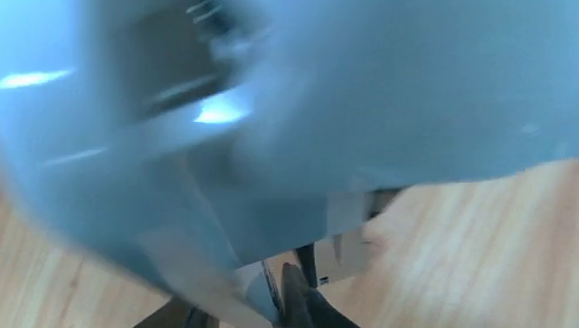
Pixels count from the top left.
- How far away from the viewer does the spot at pixel 516,241 sit? I need it in inches. Digits only.
= 9.8
- The spot at pixel 45,299: more than 8 inches from the lens or not? (yes/no)
= Yes
- Is the spot at pixel 2,284 more than 25 inches from where the picture was taken? (yes/no)
= No
- Find the distance between the spot at pixel 486,229 and the camera. I need it in inches. Digits only.
= 9.8
- I want to know how far the spot at pixel 388,300 is from the camera. I need it in inches. Digits only.
= 9.9
